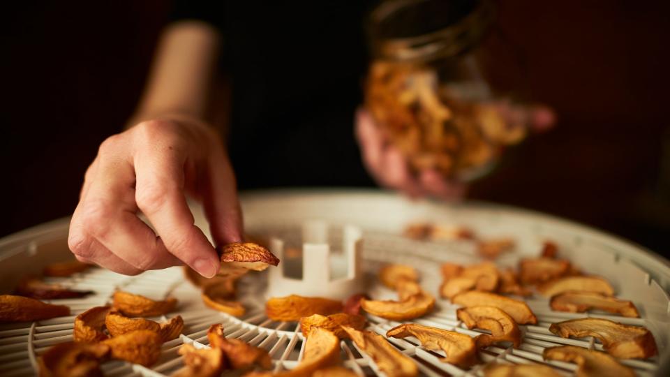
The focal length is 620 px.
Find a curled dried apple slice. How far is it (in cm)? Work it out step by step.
Location: (611, 336)
Edge pixels: (552, 324), (655, 348)
Apparent size = sqrt((655 - 552)^2 + (348 - 324)^2) = 106 px
True size ≈ 5.5 cm
Distance from the camera = focal length * true size / apparent size = 620 * 5.5 / 106 = 32.2 cm
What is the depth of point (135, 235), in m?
0.314
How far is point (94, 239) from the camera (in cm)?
31.6
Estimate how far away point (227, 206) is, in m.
0.371
